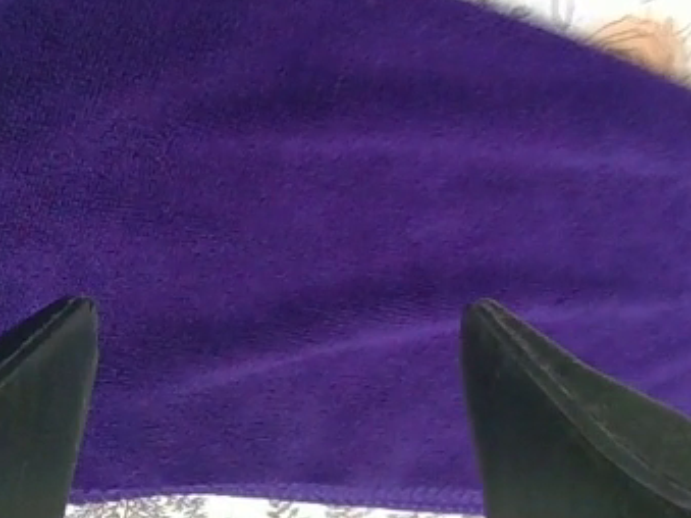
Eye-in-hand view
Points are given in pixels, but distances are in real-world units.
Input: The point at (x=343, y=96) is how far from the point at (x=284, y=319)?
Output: Around 6.0 cm.
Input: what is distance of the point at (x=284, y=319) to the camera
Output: Around 22.2 cm.
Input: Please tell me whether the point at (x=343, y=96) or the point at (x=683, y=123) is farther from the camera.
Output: The point at (x=683, y=123).
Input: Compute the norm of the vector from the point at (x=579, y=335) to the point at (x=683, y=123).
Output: Around 6.9 cm.
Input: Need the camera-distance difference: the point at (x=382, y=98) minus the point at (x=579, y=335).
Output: Around -6.6 cm.
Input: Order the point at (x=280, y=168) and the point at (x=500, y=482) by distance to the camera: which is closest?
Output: The point at (x=500, y=482).
